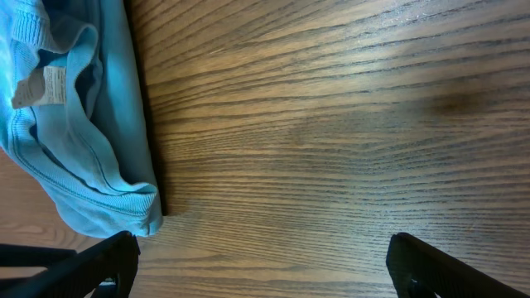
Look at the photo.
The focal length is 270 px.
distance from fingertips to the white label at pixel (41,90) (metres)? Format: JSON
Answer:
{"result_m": 0.193}
